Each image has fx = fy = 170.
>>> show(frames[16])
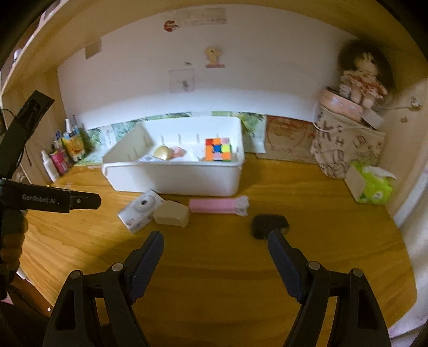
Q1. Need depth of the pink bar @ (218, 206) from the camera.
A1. Around 28 cm

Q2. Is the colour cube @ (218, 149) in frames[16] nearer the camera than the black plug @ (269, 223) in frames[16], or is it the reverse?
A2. The black plug

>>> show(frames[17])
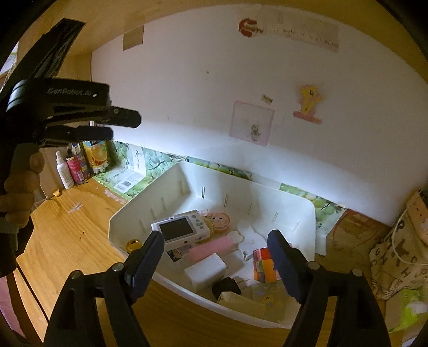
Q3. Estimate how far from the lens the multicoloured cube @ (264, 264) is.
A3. Around 22 cm

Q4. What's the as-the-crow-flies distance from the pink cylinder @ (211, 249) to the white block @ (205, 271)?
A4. Around 4 cm

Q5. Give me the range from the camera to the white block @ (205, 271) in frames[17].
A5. Around 21 cm

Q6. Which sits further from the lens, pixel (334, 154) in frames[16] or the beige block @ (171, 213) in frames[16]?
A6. Pixel (334, 154) in frames[16]

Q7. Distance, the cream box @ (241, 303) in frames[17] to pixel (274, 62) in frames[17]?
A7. Around 35 cm

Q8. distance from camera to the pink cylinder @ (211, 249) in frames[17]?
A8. Around 25 cm

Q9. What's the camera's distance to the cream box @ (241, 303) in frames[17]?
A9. Around 17 cm

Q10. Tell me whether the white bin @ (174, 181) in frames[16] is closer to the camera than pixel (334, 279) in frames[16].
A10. Nope

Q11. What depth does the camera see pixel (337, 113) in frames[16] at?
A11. Around 28 cm

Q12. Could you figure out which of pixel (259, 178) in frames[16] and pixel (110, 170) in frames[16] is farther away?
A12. Pixel (259, 178) in frames[16]

